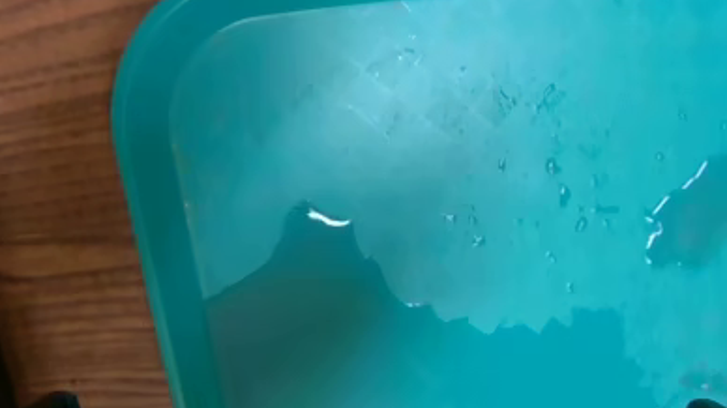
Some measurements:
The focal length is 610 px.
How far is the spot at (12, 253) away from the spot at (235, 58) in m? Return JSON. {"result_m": 0.100}
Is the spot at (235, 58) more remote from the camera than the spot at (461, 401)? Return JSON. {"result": false}
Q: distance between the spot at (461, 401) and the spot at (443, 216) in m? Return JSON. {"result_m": 0.075}
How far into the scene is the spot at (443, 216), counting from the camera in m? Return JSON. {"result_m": 0.221}
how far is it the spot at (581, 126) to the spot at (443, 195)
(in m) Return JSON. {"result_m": 0.057}
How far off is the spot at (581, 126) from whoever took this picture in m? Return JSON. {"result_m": 0.220}
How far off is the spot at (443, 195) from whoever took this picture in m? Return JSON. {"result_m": 0.219}
